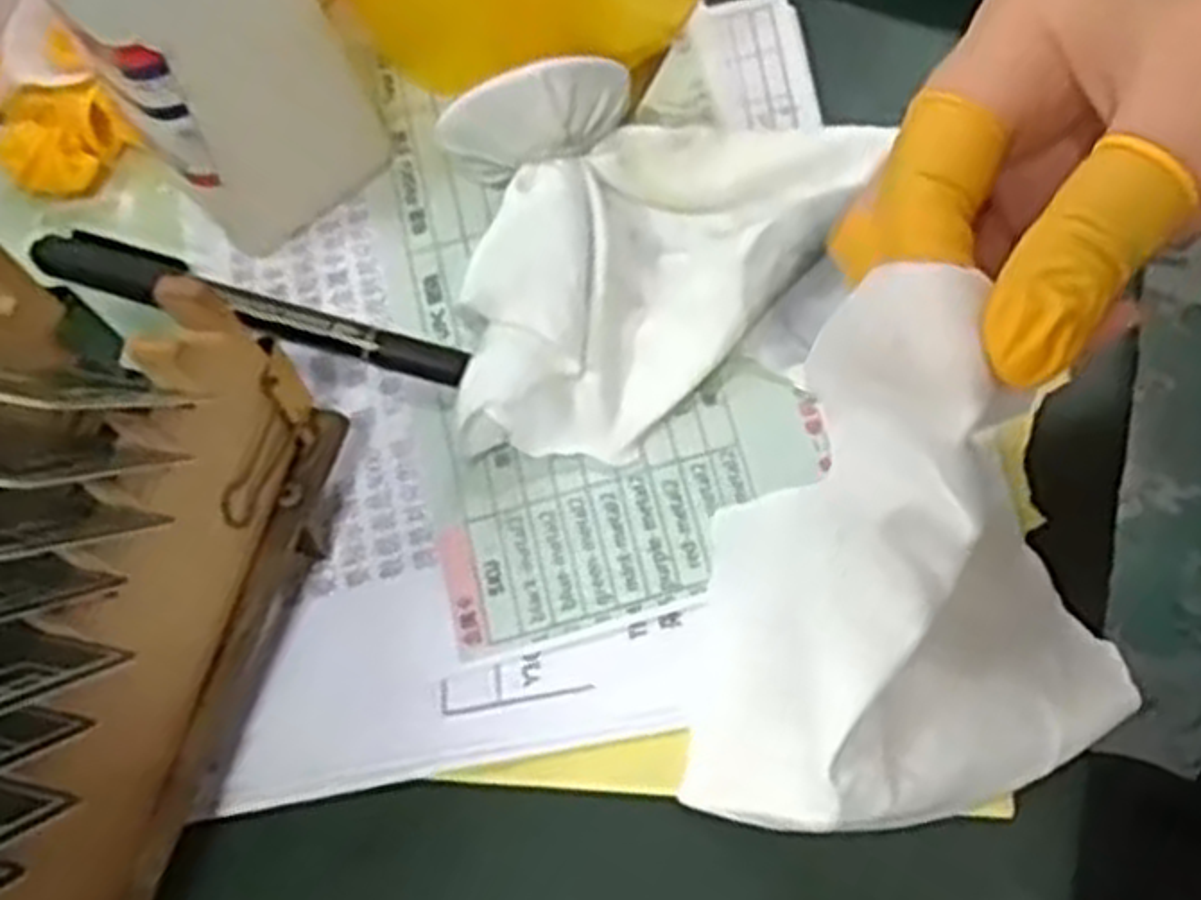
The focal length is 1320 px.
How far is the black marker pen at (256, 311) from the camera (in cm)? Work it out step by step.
Edge pixels: (32, 248), (468, 363)
Physical size across the line of sight ≈ 12.1 cm
Size in the image = sqrt((468 - 32)^2 + (363 - 248)^2) = 451 px
Distance = focal length * physical size / size in the image = 1320 * 12.1 / 451 = 35.4 cm
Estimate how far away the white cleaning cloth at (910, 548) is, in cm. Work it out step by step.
Edge pixels: (903, 266), (903, 829)
Physical size across the line of sight ≈ 11.3 cm
Size in the image = 829 - 266 = 563 px
Distance = focal length * physical size / size in the image = 1320 * 11.3 / 563 = 26.5 cm
